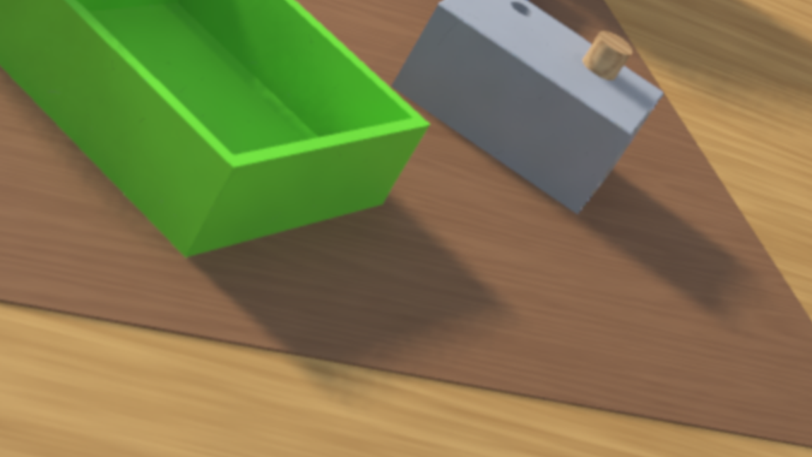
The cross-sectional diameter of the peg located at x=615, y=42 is 1.3 centimeters.
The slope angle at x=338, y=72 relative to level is 90 degrees.
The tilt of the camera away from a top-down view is 61 degrees.
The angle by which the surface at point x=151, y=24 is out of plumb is 90 degrees.
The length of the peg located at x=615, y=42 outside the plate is 1.1 centimeters.
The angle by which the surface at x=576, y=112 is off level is 89 degrees.
